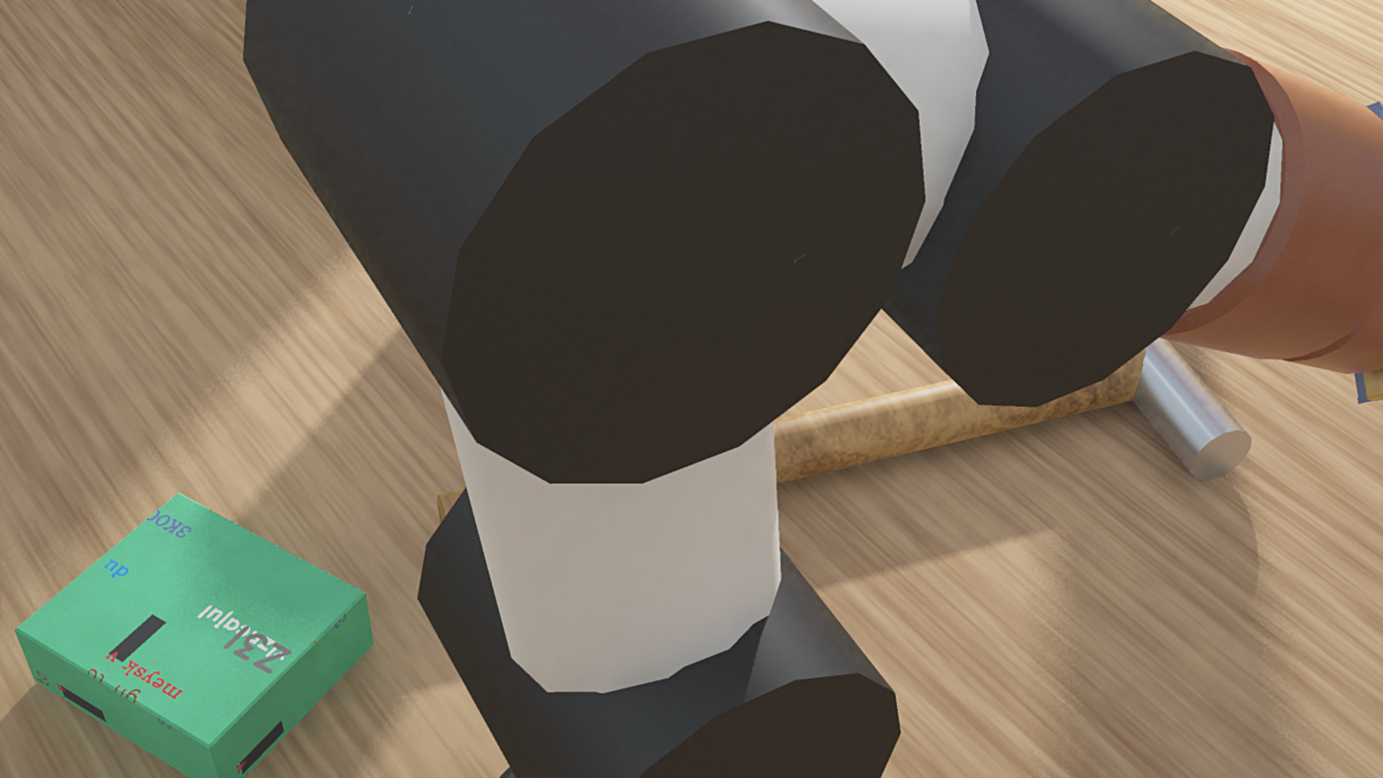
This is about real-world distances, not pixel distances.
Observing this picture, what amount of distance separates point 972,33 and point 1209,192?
6.5cm

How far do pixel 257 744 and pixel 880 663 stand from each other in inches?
8.37

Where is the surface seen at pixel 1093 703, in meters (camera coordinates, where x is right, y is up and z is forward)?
(0.139, -0.109, 0.549)

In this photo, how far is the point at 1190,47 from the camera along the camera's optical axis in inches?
11.70

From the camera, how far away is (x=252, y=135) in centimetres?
78.6

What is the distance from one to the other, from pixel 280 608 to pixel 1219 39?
624 mm

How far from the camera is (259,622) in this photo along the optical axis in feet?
1.724

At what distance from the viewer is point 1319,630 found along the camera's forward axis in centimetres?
57.7

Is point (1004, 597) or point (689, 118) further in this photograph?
point (1004, 597)

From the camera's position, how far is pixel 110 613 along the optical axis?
526 millimetres

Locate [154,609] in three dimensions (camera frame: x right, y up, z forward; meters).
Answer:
(-0.179, -0.073, 0.528)

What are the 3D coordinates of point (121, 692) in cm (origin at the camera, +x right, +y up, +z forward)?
(-18.1, -9.6, 50.3)

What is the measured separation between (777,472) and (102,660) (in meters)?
0.248

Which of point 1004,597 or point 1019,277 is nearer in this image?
point 1019,277

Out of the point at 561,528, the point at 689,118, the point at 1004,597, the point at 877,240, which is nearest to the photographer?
the point at 689,118

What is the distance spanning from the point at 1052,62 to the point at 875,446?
1.082 ft

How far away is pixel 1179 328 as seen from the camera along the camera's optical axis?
388mm

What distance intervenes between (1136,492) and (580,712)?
345 mm

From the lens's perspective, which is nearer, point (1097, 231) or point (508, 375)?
point (508, 375)

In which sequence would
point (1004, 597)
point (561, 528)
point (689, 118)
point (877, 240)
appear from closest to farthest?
point (689, 118)
point (877, 240)
point (561, 528)
point (1004, 597)

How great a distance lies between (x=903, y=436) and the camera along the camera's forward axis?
0.618 m

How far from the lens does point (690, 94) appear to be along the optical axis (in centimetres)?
22.2

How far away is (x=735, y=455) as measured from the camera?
30.6 centimetres
